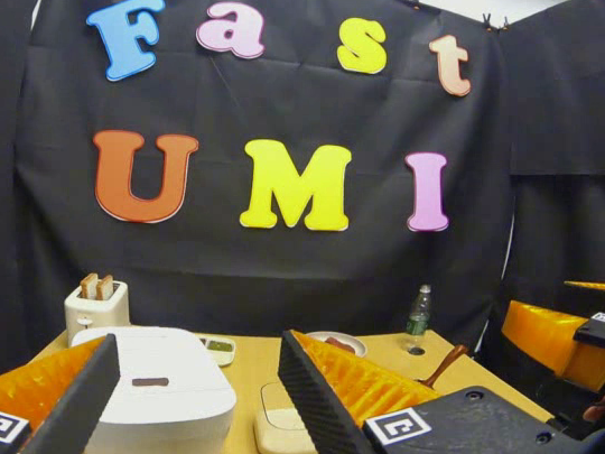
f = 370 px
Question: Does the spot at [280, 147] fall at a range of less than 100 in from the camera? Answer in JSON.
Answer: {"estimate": true}

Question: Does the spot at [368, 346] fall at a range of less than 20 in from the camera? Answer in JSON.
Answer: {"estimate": false}

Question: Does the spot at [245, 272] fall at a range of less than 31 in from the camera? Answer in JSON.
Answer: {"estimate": false}

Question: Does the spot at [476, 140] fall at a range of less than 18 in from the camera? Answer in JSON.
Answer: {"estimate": false}

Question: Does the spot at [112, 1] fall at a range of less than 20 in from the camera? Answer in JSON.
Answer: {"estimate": false}

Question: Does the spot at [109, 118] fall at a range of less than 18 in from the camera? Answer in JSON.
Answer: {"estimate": false}

